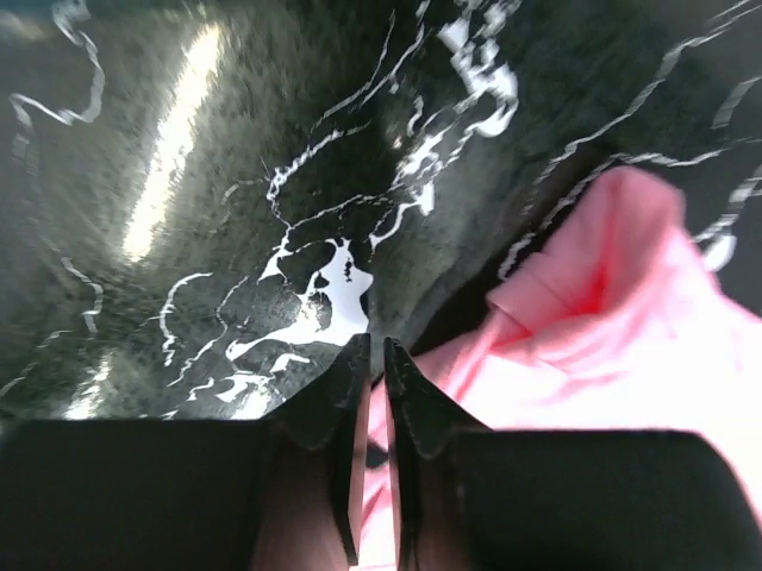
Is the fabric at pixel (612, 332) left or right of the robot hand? right
